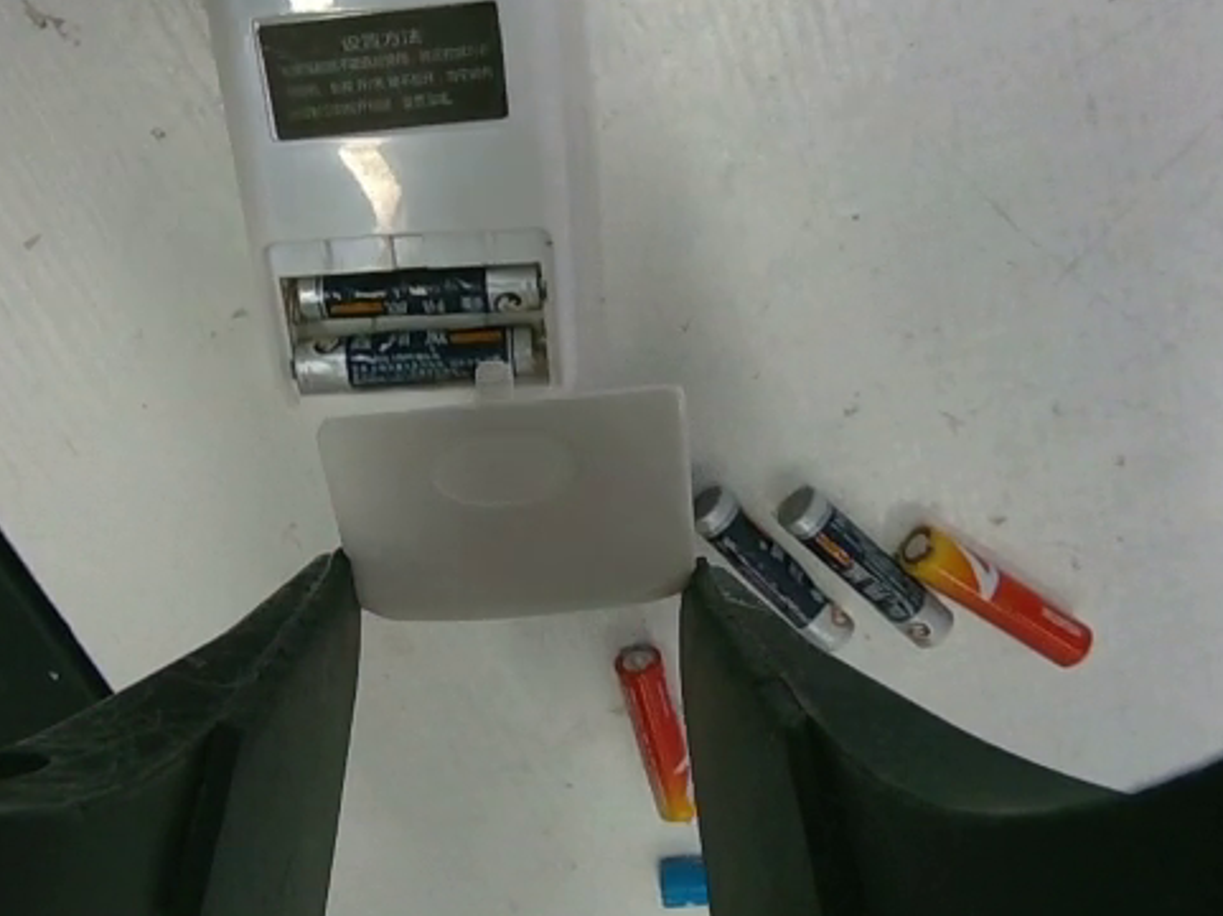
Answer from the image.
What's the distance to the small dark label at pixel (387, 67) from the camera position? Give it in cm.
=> 15.3 cm.
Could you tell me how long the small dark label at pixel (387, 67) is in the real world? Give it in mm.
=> 37 mm.
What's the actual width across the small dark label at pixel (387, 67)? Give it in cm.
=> 1.7 cm.
